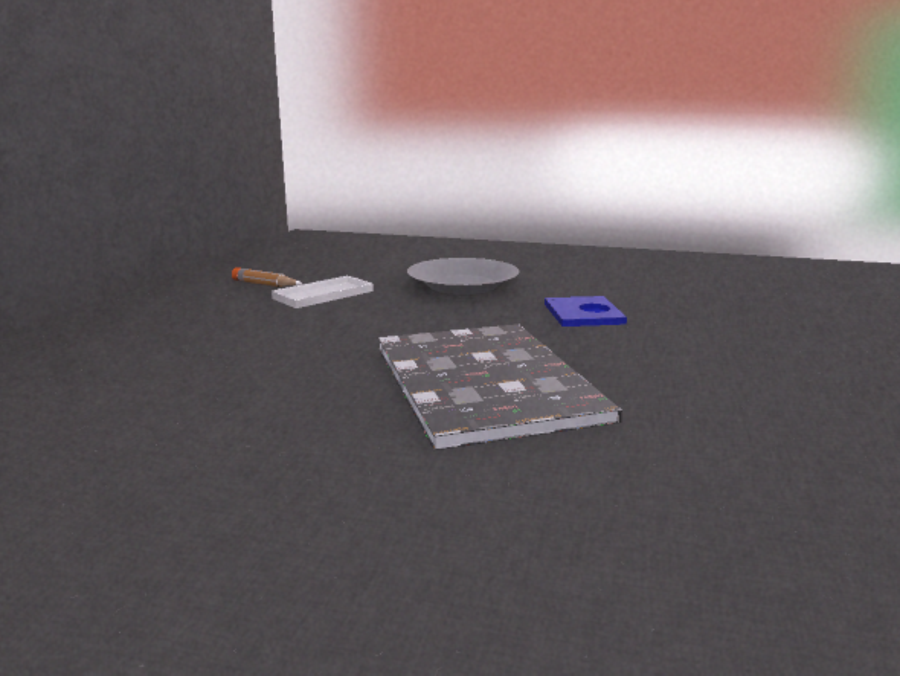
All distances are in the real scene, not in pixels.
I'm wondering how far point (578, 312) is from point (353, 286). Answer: 0.30 m
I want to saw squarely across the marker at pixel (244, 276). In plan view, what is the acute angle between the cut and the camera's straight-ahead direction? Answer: 27 degrees
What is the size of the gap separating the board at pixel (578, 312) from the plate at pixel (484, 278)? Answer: 0.06 m
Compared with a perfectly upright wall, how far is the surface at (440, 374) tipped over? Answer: 90 degrees
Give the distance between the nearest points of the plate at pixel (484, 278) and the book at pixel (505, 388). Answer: 0.13 m
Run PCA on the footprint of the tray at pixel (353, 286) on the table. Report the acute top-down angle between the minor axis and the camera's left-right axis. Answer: 48 degrees
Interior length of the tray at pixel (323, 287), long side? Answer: 0.11 m
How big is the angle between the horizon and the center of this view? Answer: 19 degrees
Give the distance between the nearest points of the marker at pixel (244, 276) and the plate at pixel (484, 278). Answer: 0.13 m
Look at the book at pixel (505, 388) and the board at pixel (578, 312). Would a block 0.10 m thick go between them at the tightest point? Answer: no
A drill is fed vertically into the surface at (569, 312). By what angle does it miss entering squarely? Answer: 1 degree
